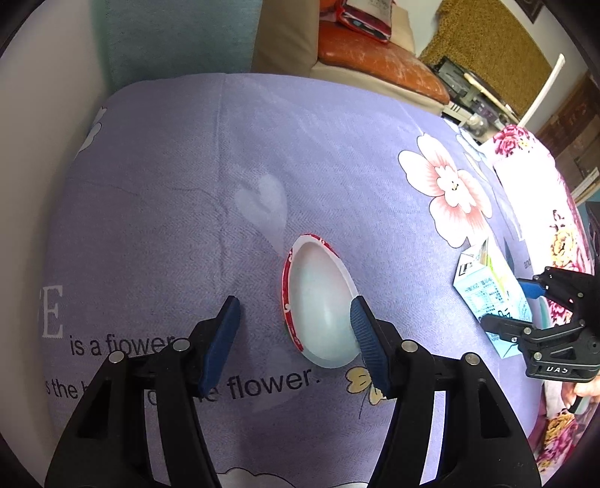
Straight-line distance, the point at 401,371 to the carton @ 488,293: 5.6 inches.
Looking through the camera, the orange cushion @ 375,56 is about 23.2 inches away.
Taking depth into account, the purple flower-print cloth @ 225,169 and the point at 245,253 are 2.6 inches apart.
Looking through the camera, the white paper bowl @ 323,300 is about 5.1 inches away.
